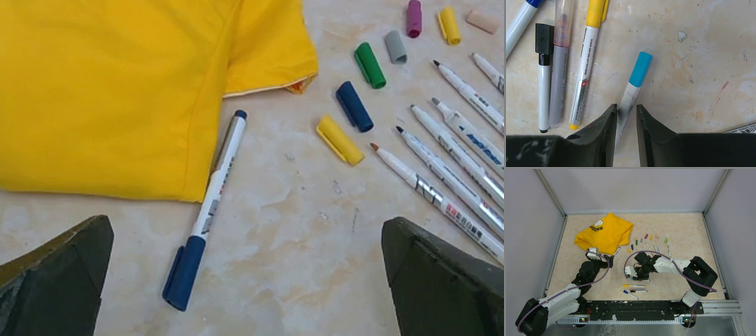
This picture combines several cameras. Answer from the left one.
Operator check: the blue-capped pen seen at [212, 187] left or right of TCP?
left

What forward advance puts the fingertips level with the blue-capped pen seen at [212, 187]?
approximately 9.4 cm

